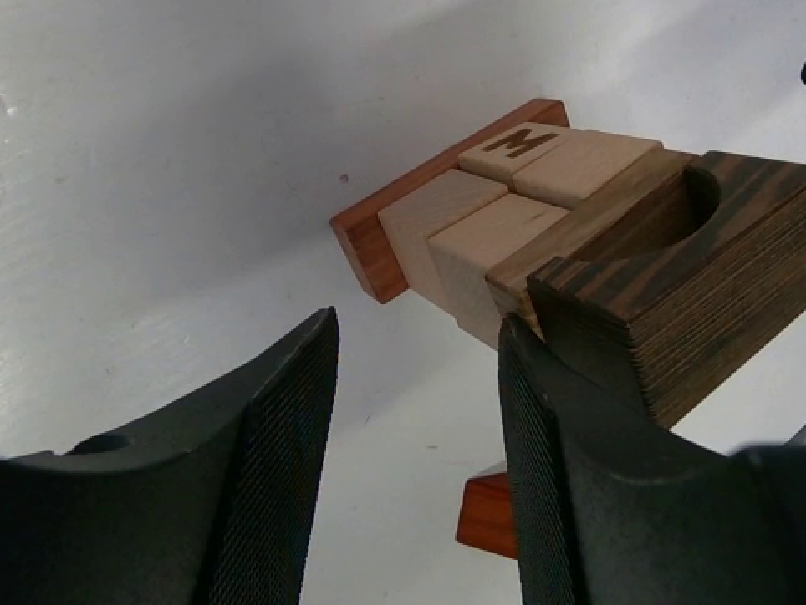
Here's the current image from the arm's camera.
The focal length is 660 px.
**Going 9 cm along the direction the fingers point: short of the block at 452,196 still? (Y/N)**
N.

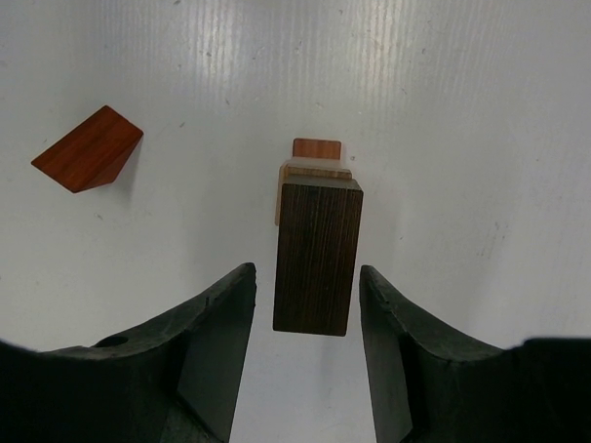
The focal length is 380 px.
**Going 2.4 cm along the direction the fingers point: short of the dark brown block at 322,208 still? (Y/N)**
N.

